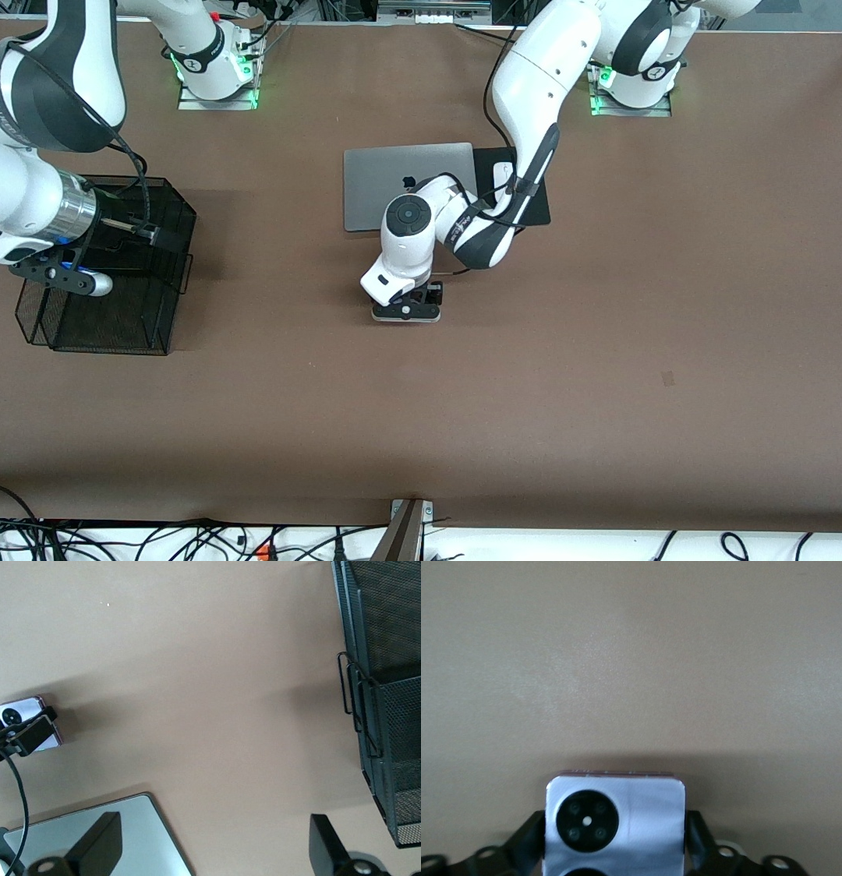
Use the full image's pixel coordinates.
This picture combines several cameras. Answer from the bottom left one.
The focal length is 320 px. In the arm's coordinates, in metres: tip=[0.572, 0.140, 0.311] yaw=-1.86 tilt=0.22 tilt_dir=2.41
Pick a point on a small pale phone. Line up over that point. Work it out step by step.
Small pale phone: at (30, 706)
Spot straight below the gripper: (250, 679)
Gap right in the picture: about -0.330 m
Gap up in the picture: about -0.040 m
Picture right, in the arm's axes = (cos(yaw), sin(yaw)) = (cos(-1.86), sin(-1.86)) = (-0.285, -0.958)
Picture up, in the arm's axes = (-sin(yaw), cos(yaw)) = (0.958, -0.285)
Move = gap right * picture right + gap up * picture up = -0.330 * (-0.285, -0.958) + (-0.040) * (0.958, -0.285) = (0.056, 0.328) m
Goal = tip + move = (0.572, 0.140) + (0.056, 0.328) = (0.628, 0.468) m
Distance to move = sqrt(0.056^2 + 0.328^2) = 0.333 m
Already lined up (within 0.02 m)? 0.333 >= 0.02, so no
